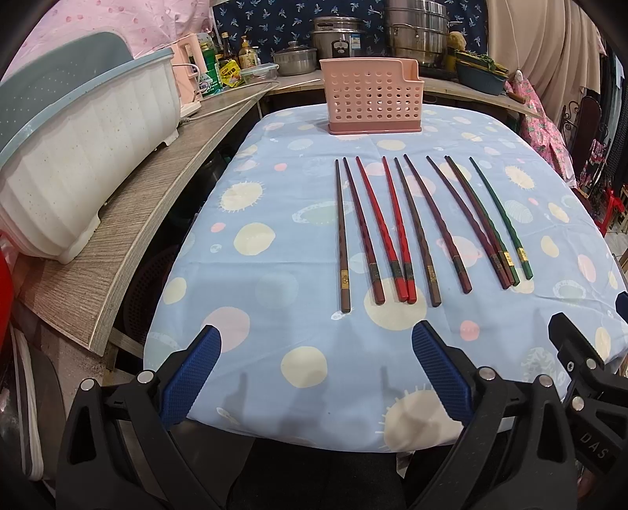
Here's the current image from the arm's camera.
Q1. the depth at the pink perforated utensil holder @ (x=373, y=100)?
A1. Roughly 353 mm.

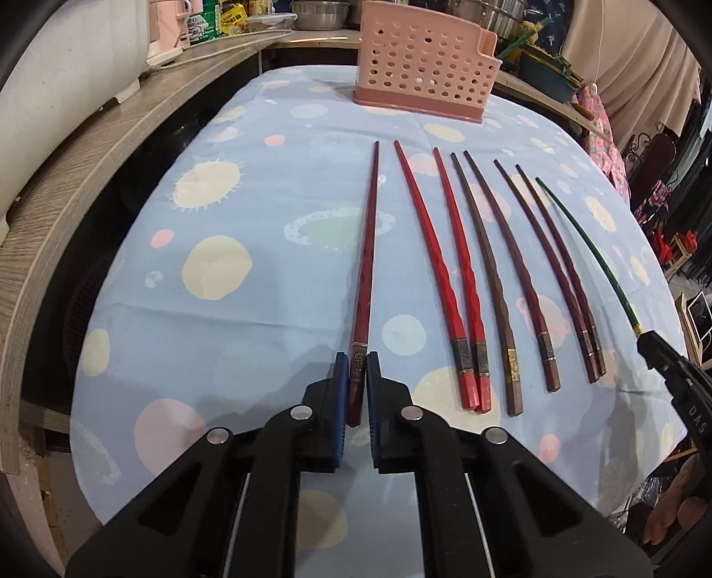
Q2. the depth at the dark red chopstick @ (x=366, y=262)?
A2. Roughly 164 mm.

